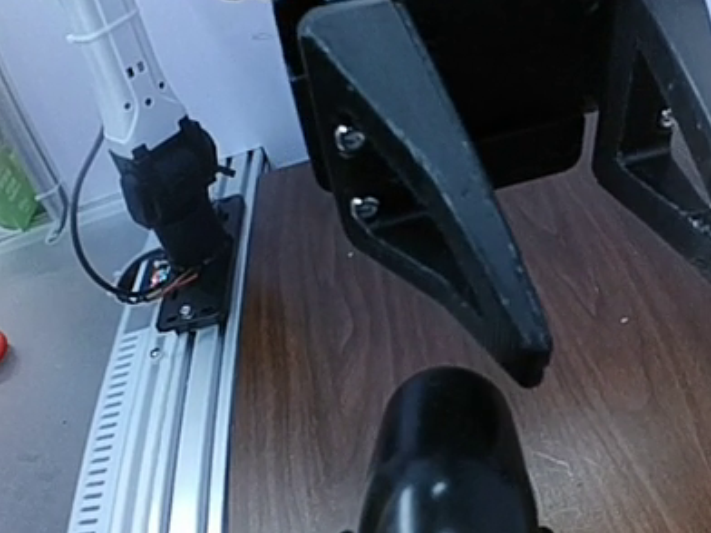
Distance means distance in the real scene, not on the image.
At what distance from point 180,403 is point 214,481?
0.089 metres

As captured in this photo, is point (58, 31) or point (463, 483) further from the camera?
point (58, 31)

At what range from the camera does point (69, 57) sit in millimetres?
666

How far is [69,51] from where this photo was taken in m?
0.664

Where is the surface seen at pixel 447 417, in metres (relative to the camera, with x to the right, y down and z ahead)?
(0.013, 0.021, 0.085)

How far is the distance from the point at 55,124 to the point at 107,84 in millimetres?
335

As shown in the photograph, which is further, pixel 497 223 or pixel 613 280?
pixel 613 280

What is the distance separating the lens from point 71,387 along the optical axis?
0.512 m

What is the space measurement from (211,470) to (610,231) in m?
0.357

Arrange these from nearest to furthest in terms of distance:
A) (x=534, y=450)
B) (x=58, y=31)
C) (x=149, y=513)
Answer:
(x=534, y=450), (x=149, y=513), (x=58, y=31)

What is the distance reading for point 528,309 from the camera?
0.092 meters

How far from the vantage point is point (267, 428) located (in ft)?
1.377

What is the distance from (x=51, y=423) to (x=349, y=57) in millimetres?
489

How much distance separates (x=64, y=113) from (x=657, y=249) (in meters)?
0.689

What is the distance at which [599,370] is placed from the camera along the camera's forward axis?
0.372m

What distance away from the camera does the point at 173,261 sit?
0.579 m

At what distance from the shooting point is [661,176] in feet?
0.459

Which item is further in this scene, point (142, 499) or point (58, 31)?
point (58, 31)

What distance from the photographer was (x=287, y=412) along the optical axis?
0.425 metres

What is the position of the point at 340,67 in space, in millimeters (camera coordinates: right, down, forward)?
(-3, -36, 109)

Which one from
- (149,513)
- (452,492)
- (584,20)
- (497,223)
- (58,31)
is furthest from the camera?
(58,31)

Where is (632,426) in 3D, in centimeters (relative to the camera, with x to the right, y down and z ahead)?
(16.3, 9.8, 33.4)

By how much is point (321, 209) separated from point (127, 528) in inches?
14.10
